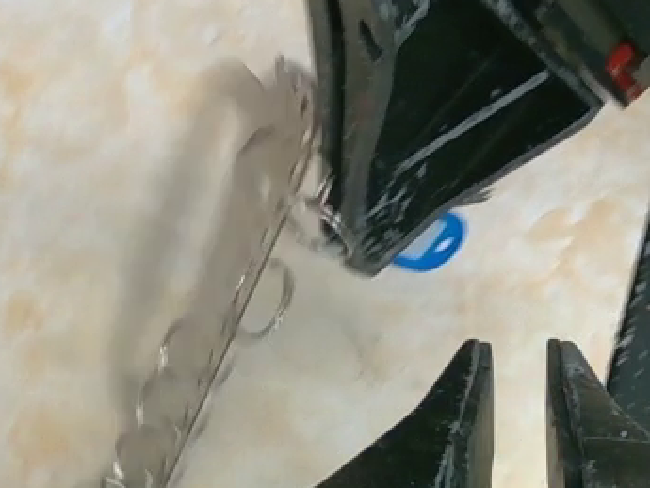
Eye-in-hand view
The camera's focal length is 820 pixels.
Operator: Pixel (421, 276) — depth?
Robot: Approximately 34.2 cm.
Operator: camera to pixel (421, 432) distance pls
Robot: Approximately 10.0 cm.
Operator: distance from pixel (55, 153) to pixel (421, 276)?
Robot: Approximately 15.4 cm.
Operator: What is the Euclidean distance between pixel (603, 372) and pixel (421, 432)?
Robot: Approximately 24.8 cm.
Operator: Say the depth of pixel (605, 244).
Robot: Approximately 36.1 cm.
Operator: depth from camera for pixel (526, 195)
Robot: Approximately 37.3 cm.
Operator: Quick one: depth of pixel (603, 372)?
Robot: Approximately 32.3 cm.
